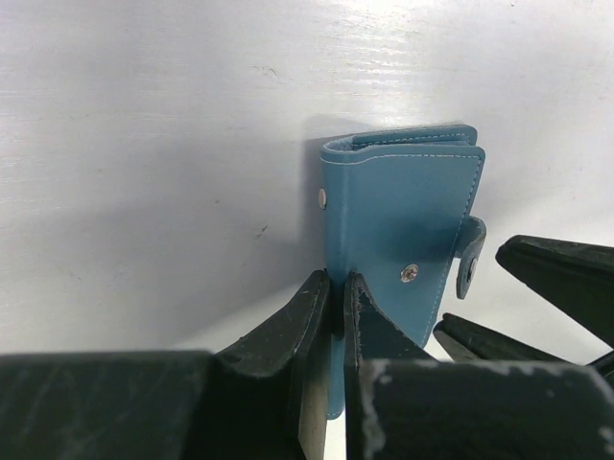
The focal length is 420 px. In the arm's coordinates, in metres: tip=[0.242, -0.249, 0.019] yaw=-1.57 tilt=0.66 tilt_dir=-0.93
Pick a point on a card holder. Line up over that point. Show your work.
Card holder: pixel (393, 220)
Spot straight below the gripper: (321, 260)
Error right in the picture ~ 0.023 m
Error up in the picture ~ 0.018 m
Picture right, in the arm's axes = (cos(yaw), sin(yaw)) = (cos(-1.57), sin(-1.57)) = (0.001, -1.000)
Picture up, in the arm's axes = (-sin(yaw), cos(yaw)) = (1.000, 0.001)
Move = error right * picture right + error up * picture up = 0.023 * (0.001, -1.000) + 0.018 * (1.000, 0.001) = (0.018, -0.023) m
Target = tip + move = (0.242, -0.249) + (0.018, -0.023) = (0.260, -0.272) m
Length of the move = sqrt(0.018**2 + (-0.023)**2) = 0.029 m
Already lined up (within 0.02 m)? 0.029 >= 0.02, so no
